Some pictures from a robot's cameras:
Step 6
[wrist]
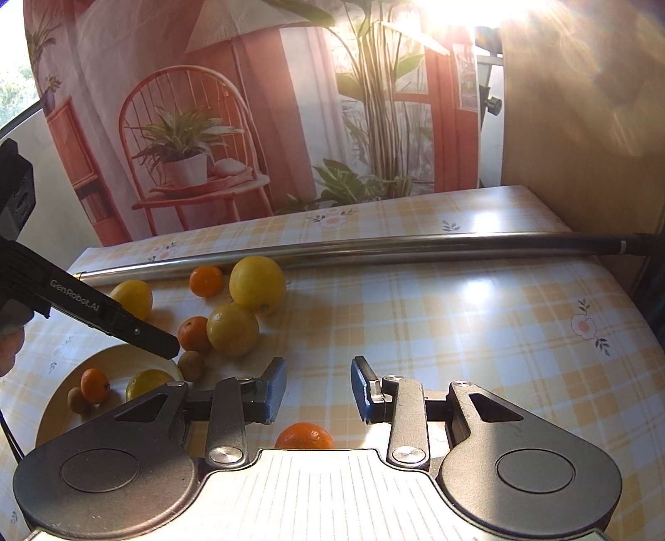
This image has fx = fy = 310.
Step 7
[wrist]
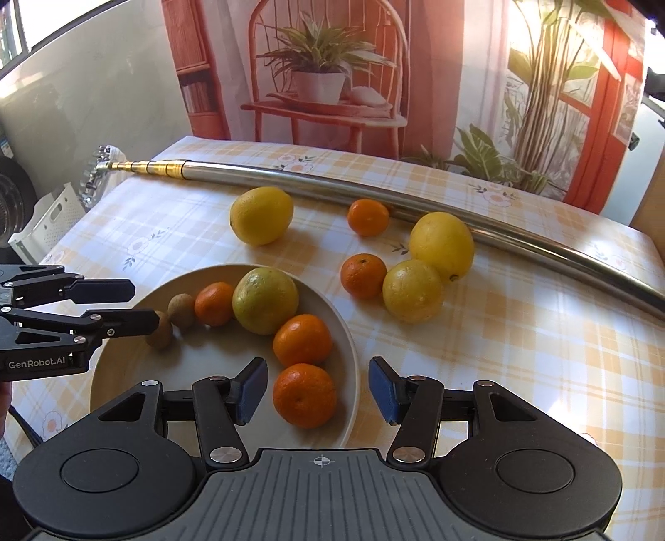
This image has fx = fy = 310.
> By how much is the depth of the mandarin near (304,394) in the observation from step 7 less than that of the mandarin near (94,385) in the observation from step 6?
6.2 centimetres
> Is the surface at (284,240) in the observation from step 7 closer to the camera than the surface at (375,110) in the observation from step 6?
yes
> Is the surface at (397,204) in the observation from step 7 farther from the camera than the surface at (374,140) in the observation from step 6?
no
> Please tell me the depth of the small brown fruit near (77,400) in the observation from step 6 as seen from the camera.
approximately 22.7 centimetres
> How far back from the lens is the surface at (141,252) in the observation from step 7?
approximately 31.7 centimetres
